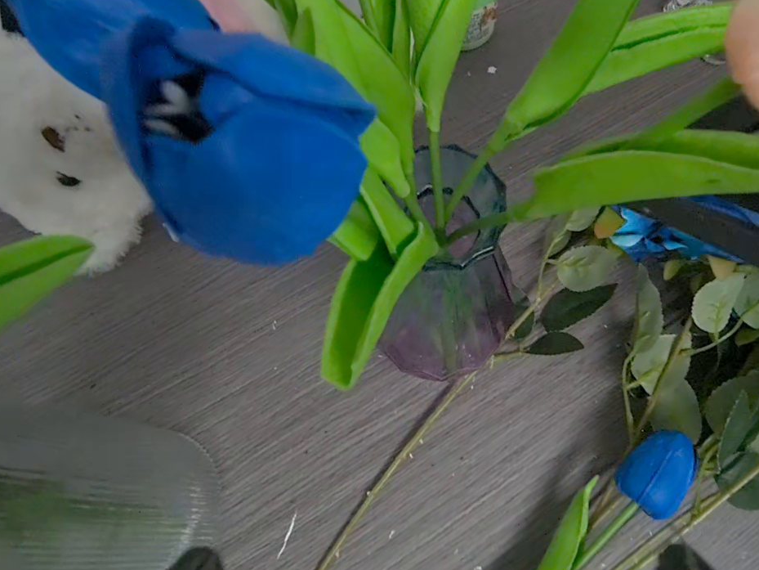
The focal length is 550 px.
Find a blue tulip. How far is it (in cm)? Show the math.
Position in the image: (654, 479)
Opposite edges: (636, 503), (690, 440)
Size in pixels = √((690 - 636)² + (503 - 440)²) = 83 px
True size ≈ 4.3 cm
Distance from the camera = focal length · true size / size in pixels = 550 · 4.3 / 83 = 28.5 cm
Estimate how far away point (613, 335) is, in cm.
36.9
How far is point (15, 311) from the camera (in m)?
0.120
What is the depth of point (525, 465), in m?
0.339
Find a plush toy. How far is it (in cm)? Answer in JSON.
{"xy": [33, 132], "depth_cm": 31.3}
